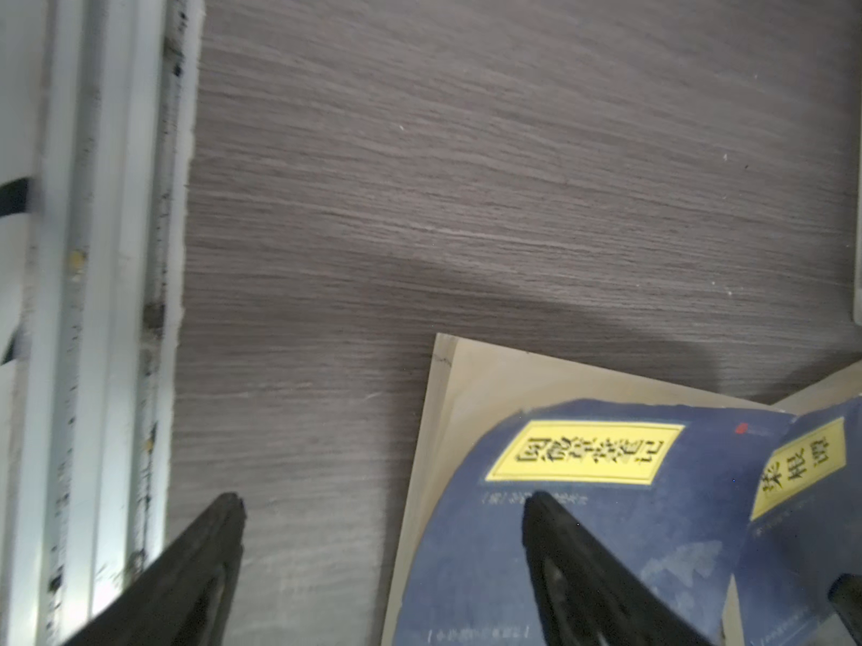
Question: After a horizontal flip (left swapped with right), which half of the image would the yellow title label near (x=571, y=451) be in, left or right?
[1] left
[2] right
Answer: [1] left

Question: With columns numbered from the left edge, is the column shift that would bring the book near (x=650, y=454) to the centre positive or negative?
[1] positive
[2] negative
Answer: [2] negative

Question: Stitching this image onto the left end of a panorama, would the yellow title label near (x=571, y=451) sit nearer the stitch line than the far edge?
[1] no
[2] yes
Answer: [2] yes

